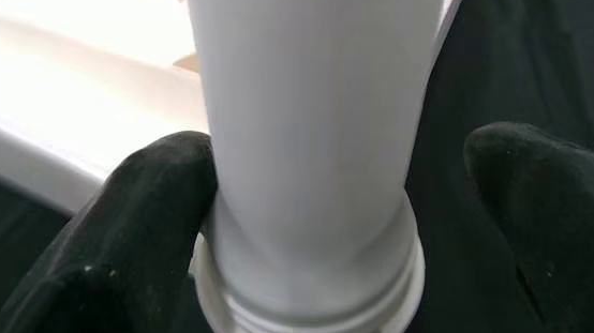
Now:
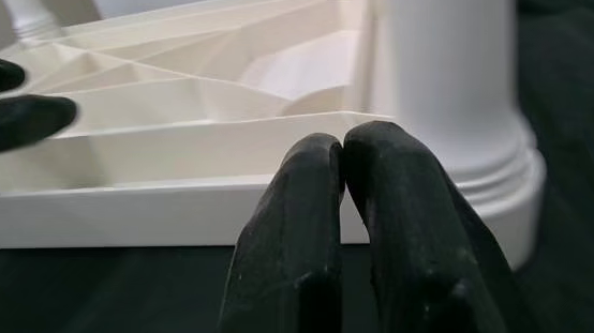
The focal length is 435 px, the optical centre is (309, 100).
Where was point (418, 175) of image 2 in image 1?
on the gripper
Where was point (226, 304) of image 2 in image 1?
on the gripper
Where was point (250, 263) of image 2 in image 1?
on the gripper
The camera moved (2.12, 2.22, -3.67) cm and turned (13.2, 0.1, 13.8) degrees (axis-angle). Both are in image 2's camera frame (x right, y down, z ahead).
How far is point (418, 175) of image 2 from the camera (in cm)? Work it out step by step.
In image 1: it moves with the camera, so can't triangulate
Depth ≈ 6.9 cm
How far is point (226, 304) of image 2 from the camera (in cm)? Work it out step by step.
In image 1: it moves with the camera, so can't triangulate
Depth ≈ 6.0 cm
